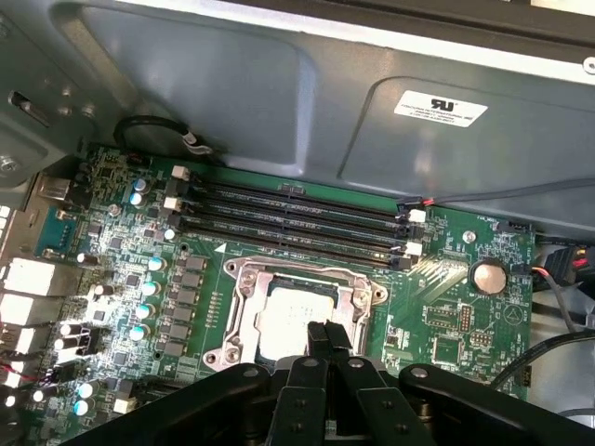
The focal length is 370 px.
Looking at the green circuit board at pixel (446, 307) and the grey metal case wall at pixel (233, 84), the one further back is the green circuit board.
The estimated depth of the small flat silver square cpu at pixel (288, 310) from the camera is 9 in.
The Euclidean distance from the small flat silver square cpu at pixel (288, 310) to the point at (141, 68) measures 6 in.
Between the point at (151, 382) and the point at (276, 94), the one that lies farther from the camera is the point at (151, 382).
In the real scene, the point at (276, 94) and the point at (151, 382) are separated by 7 in, point to point.
Going straight from the green circuit board at pixel (446, 307) to the grey metal case wall at pixel (233, 84) covers 7 in.
